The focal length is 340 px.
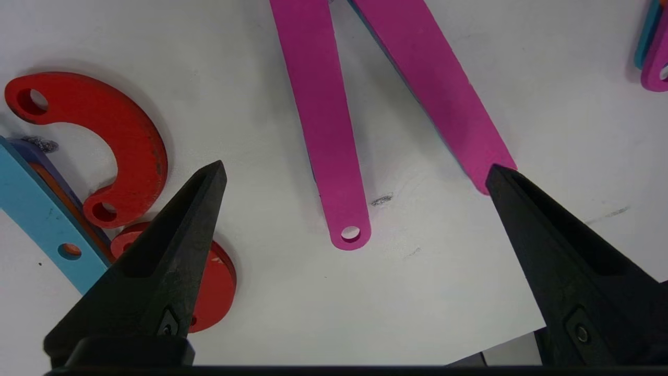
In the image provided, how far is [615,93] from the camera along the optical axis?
0.15m

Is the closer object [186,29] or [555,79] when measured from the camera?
[186,29]

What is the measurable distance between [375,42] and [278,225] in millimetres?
95

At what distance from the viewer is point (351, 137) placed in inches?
5.46

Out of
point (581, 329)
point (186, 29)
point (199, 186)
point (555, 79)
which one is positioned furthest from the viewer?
point (555, 79)

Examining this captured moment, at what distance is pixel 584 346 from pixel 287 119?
122mm

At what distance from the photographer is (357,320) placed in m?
0.20

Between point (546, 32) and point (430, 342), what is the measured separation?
0.19m

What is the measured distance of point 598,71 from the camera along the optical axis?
149 mm

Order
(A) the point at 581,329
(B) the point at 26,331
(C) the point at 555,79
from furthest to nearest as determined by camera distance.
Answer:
(B) the point at 26,331 > (C) the point at 555,79 > (A) the point at 581,329

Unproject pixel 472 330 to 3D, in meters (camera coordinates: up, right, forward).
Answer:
(-0.095, 0.093, 0.218)

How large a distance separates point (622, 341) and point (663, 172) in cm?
16.8

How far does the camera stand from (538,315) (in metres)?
0.22

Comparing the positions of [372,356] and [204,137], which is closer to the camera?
[204,137]

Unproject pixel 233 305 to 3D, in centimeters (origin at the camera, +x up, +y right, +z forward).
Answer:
(-6.8, -5.5, 18.9)

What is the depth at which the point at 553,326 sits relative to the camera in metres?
0.09

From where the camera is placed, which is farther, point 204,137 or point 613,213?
point 613,213

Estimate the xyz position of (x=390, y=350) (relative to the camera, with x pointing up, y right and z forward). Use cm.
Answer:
(-10.8, 3.9, 21.9)

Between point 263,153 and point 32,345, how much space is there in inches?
6.96

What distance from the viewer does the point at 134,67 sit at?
130mm

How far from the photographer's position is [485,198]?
0.568 ft

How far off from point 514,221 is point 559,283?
0.03 meters

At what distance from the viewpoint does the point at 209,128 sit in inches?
5.66
